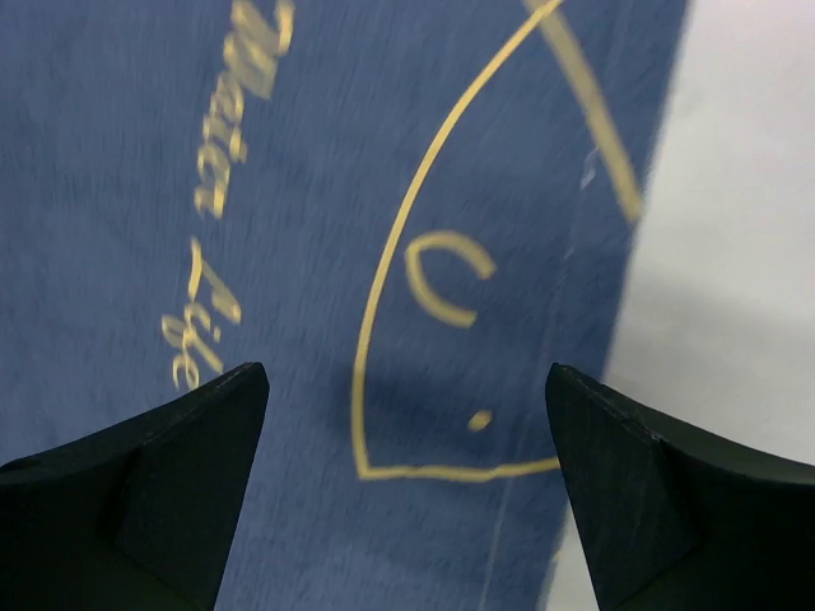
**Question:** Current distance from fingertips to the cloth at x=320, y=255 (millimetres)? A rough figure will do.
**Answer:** 65

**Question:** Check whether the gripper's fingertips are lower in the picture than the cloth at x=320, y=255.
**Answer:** yes

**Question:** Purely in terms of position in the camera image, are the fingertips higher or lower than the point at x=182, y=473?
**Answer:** higher

